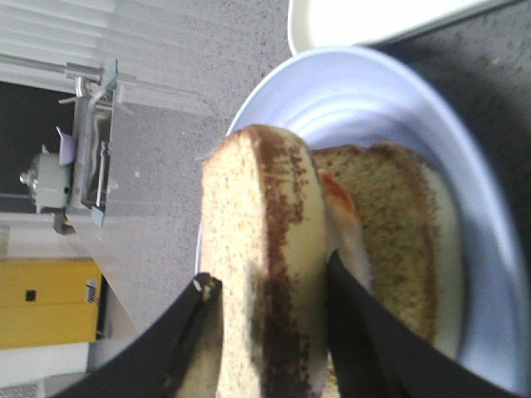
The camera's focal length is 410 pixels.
Q: What's the lateral misalignment of the bread @ (262, 223) relative to the jaws? Tell me briefly.
A: My estimate is 3 millimeters left.
